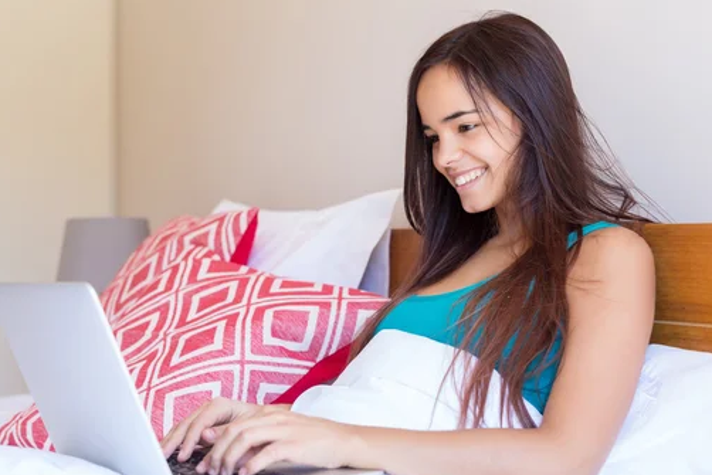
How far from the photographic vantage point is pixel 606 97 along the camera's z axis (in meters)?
1.76

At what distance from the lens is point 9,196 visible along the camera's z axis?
12.1ft

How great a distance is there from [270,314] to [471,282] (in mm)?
363

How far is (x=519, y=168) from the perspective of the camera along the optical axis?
59.8 inches

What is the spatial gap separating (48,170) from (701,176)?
276cm

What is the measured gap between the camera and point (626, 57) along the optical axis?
172cm

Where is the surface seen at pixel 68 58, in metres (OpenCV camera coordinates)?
(-1.08, -0.67, 3.82)

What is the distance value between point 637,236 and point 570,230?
11 cm

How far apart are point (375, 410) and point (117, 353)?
1.40ft

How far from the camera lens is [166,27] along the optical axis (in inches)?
136

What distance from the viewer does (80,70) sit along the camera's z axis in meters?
3.84

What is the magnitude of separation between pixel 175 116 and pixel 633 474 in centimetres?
241

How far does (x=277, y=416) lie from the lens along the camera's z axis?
1156 millimetres

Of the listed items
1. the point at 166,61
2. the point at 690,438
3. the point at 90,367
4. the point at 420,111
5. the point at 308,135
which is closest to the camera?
the point at 90,367

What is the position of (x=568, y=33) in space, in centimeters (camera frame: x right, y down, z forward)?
(38, -37, 183)

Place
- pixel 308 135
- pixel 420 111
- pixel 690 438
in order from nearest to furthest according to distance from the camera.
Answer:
1. pixel 690 438
2. pixel 420 111
3. pixel 308 135

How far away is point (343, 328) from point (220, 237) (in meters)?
0.53

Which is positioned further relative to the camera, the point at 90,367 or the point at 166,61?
the point at 166,61

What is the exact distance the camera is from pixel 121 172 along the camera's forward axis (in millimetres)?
3834

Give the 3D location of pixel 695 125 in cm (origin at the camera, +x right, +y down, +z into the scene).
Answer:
(53, -18, 160)

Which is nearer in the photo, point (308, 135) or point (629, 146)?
point (629, 146)

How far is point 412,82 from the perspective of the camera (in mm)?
1629

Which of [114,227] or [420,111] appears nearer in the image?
[420,111]
